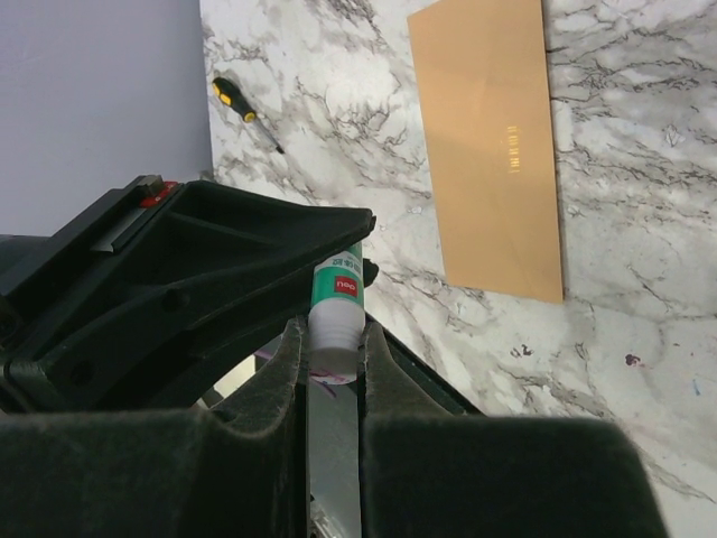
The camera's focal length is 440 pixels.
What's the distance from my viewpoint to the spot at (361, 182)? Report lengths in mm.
447
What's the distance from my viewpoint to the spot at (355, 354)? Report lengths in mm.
139
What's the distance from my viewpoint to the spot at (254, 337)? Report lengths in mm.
172
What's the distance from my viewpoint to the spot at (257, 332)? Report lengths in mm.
171
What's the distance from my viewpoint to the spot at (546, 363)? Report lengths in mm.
341
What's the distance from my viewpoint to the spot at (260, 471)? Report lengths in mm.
51
